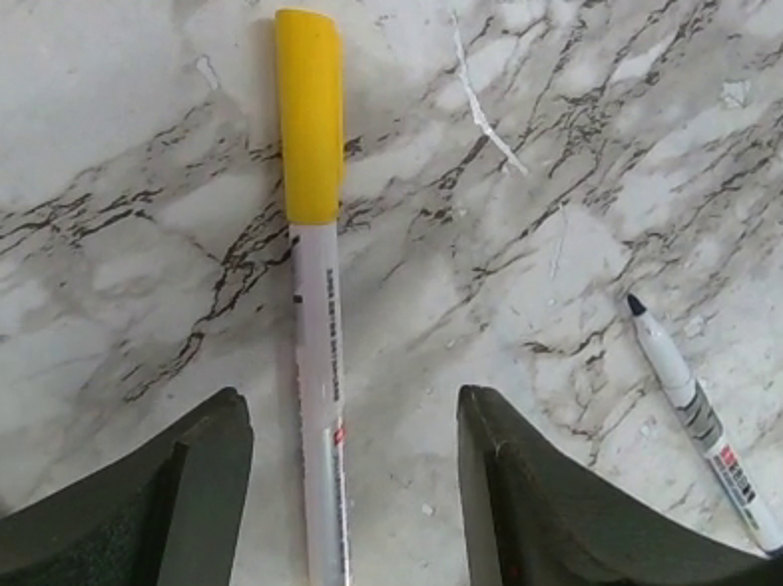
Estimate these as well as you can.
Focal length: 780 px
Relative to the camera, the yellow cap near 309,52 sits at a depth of 15.1 cm.
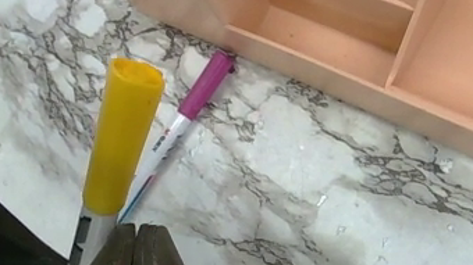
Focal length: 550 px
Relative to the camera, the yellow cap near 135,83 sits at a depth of 11.2 cm.
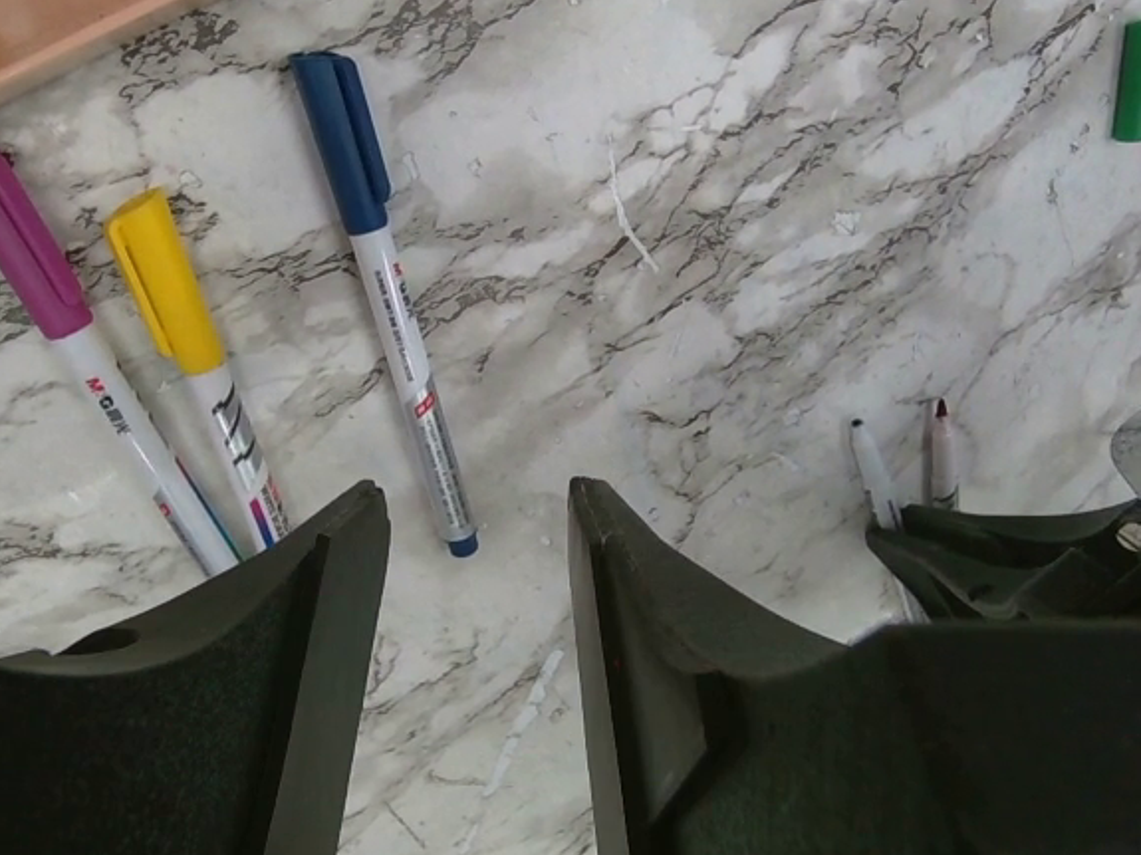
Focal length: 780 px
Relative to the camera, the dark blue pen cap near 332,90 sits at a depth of 17.2 cm.
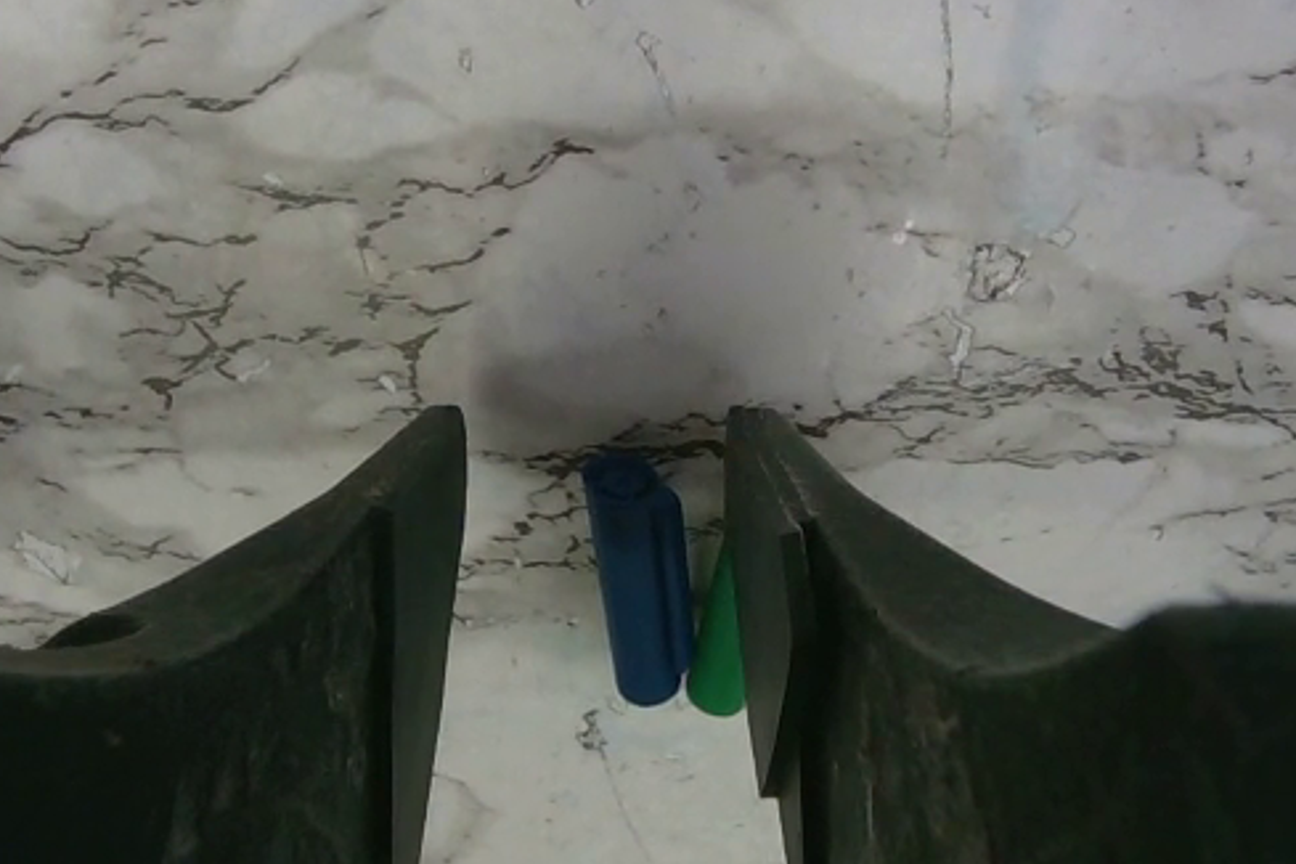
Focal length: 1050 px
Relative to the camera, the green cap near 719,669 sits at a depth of 16.4 cm.
